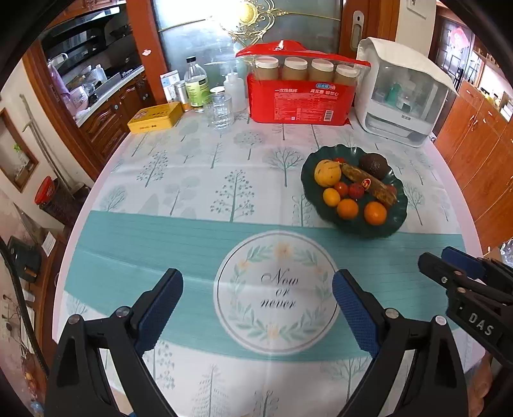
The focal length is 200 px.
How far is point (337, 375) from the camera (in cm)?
21.0
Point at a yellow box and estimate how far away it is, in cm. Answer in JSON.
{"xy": [163, 116], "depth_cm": 51.2}
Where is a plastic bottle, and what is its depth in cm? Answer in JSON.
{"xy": [234, 84], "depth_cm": 48.6}
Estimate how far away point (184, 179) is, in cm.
42.1
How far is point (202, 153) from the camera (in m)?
0.464
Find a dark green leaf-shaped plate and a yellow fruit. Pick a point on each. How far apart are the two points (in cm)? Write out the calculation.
Dark green leaf-shaped plate: pixel (357, 226), depth ≈ 32.8 cm
Yellow fruit: pixel (326, 174), depth ≈ 34.8 cm
Difference across the image ≈ 11.1 cm
Depth difference = 34.8 - 32.8 = 2.0 cm
Straight-line distance = √(difference across the image² + depth difference²) = √(11.1² + 2.0²) = 11.3 cm
